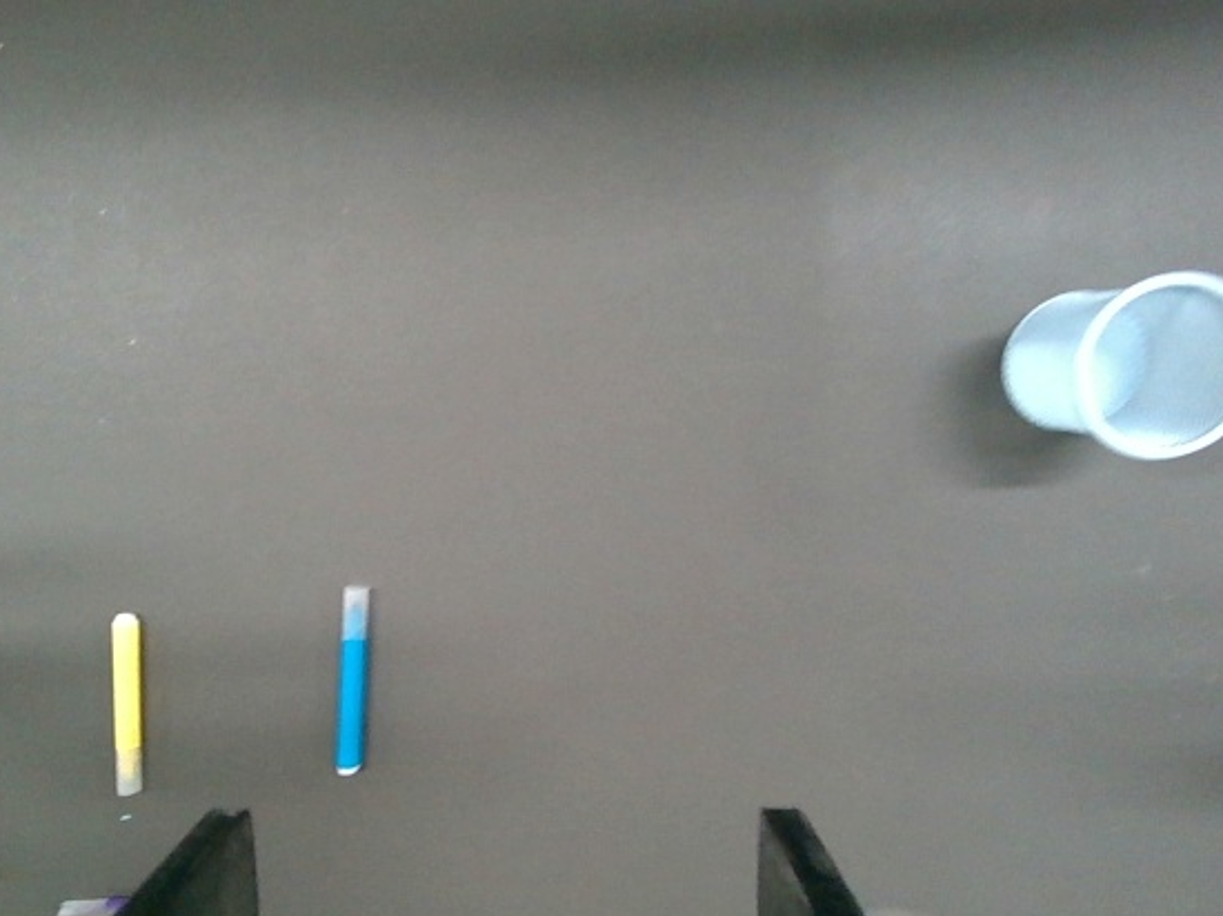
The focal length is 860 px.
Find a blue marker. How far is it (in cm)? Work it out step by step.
Position in the image: (354, 679)
Edge pixels: (350, 775), (355, 588)
Span in the image = sqrt((355 - 350)^2 + (775 - 588)^2) = 187 px
Actual span: about 13.2 cm
Distance = focal length * actual span / span in the image = 860 * 13.2 / 187 = 60.7 cm
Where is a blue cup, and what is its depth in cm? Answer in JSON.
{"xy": [1141, 370], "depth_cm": 50.0}
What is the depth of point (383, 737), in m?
0.60
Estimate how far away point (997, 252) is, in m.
0.51
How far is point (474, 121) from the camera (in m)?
0.52
